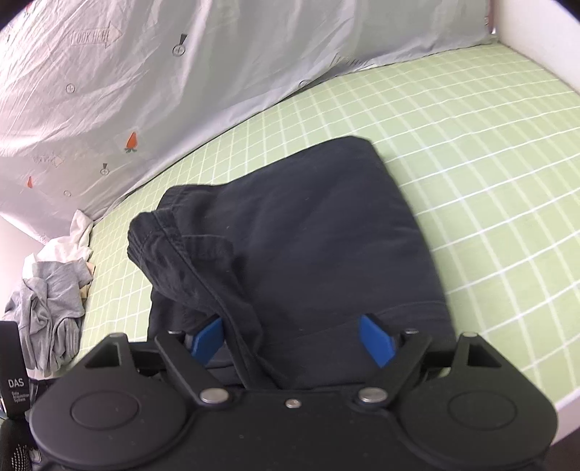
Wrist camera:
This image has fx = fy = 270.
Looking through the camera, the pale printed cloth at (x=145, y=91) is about 45.2 centimeters away.
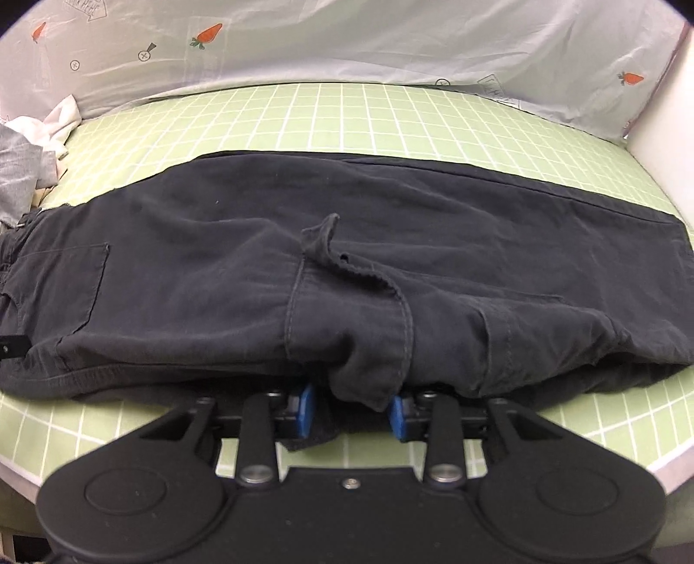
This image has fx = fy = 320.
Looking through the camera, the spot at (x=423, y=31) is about 42.9 centimeters away.
